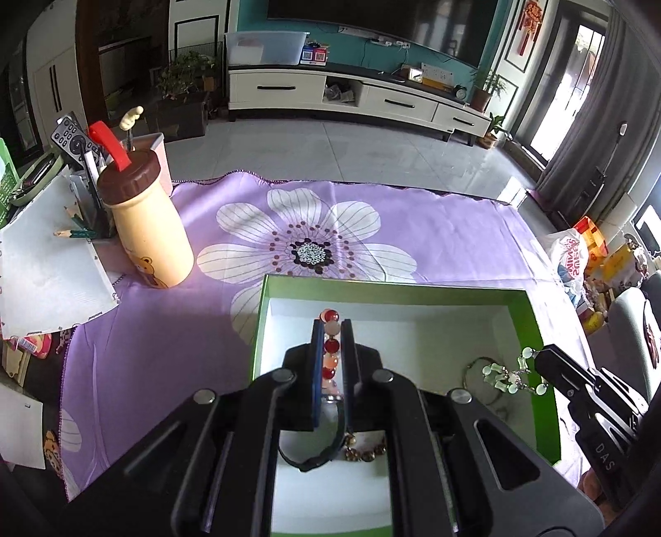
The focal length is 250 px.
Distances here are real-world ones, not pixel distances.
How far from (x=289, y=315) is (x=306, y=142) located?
134.2 centimetres

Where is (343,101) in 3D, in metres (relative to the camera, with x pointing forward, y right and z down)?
(1.469, 0.085, -1.083)

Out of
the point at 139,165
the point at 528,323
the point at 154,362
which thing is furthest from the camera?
the point at 528,323

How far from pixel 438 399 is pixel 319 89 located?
1.69m

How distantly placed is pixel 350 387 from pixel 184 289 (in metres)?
0.23

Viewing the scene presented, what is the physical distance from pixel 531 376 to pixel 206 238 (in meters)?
0.41

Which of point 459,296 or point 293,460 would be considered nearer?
point 293,460

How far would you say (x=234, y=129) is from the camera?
1364 mm

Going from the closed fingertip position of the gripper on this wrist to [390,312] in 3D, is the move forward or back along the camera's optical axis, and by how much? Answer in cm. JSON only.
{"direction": "forward", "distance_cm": 11.1}

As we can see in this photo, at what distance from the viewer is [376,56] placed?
1.40 m

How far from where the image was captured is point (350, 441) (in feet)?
0.58

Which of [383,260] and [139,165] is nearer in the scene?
[139,165]

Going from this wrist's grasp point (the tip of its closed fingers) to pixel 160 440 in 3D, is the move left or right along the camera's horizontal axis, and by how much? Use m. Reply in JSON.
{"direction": "left", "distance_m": 0.047}

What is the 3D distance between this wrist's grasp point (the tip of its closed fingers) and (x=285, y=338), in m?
0.11

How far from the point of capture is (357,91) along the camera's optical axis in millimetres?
1407

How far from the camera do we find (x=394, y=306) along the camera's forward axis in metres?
0.23

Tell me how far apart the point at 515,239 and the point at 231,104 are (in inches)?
64.19

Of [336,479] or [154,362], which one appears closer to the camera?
[336,479]

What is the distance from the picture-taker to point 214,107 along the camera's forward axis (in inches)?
52.58

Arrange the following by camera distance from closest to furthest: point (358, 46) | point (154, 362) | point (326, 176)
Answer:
1. point (154, 362)
2. point (326, 176)
3. point (358, 46)

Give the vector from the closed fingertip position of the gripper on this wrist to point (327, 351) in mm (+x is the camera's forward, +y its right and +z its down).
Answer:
(-6, -1, 11)

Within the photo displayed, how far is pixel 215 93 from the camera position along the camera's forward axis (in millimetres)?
1268

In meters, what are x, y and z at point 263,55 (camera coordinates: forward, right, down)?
(1.101, -0.399, -1.224)

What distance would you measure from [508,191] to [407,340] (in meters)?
1.96

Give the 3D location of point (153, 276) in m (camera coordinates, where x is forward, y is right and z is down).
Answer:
(0.217, -0.183, 0.015)

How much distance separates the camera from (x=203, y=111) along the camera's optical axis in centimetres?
113.5

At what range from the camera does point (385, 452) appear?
17.5 cm
